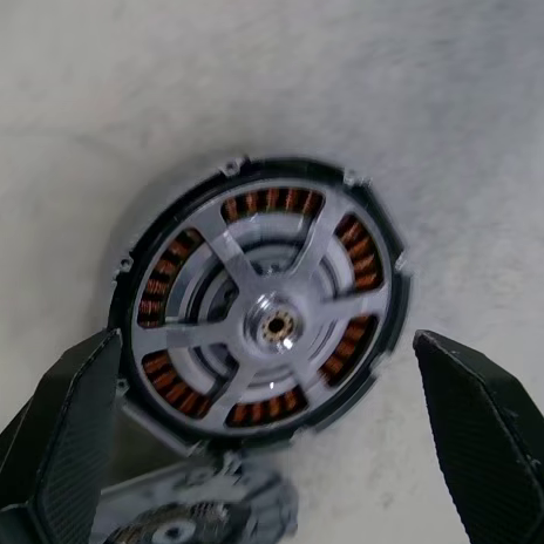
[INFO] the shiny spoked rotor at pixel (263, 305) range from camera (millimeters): 123
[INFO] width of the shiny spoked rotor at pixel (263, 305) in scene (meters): 0.077
